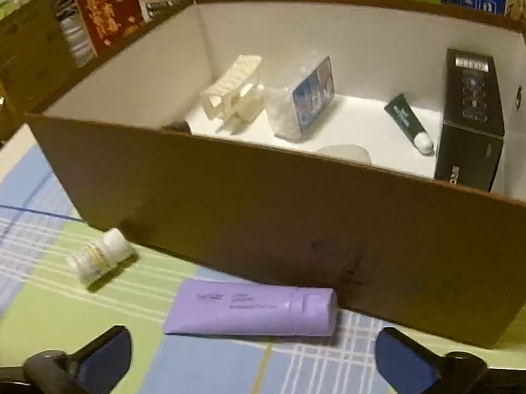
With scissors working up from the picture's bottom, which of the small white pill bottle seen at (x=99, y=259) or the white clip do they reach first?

the small white pill bottle

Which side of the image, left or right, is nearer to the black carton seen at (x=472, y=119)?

right

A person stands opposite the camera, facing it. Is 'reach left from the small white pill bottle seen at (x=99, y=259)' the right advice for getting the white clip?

yes

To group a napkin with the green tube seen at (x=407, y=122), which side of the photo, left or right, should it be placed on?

right

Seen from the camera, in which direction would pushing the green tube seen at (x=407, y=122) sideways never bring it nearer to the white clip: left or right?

right

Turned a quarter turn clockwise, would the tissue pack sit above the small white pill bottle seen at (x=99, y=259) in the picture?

no

